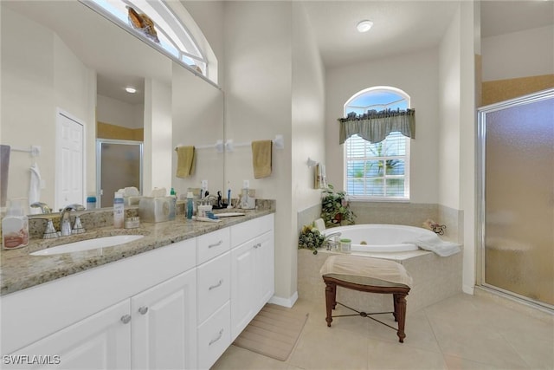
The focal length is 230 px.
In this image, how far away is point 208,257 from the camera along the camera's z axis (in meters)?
1.28

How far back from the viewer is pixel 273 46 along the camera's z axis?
2.16 metres

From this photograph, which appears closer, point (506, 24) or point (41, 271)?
point (41, 271)

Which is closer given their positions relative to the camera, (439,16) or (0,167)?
(0,167)

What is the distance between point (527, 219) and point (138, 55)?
3525mm

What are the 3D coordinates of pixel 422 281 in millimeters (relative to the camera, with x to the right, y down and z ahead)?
(1365, 899, 2123)

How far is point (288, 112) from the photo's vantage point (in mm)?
2104

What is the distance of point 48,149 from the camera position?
3.59ft

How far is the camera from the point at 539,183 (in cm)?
203

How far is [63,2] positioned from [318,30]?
2508mm

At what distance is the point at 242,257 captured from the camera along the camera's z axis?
162 cm

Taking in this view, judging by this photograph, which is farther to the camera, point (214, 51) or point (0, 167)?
point (214, 51)

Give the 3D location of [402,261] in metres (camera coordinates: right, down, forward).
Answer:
(1.12, 0.68, 2.02)

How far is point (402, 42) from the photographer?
10.1 feet

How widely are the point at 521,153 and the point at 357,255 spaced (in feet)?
5.94

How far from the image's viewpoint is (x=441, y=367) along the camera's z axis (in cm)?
142

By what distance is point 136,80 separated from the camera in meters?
1.54

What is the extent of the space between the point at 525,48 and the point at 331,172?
284cm

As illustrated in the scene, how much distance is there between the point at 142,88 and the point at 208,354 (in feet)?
5.71

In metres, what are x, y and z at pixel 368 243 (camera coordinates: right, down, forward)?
(1.21, 0.78, 3.01)

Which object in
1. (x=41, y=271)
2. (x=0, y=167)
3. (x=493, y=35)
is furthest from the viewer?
(x=493, y=35)

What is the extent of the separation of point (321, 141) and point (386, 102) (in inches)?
49.3

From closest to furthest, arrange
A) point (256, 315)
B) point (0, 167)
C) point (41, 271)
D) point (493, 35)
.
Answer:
point (41, 271) → point (0, 167) → point (256, 315) → point (493, 35)
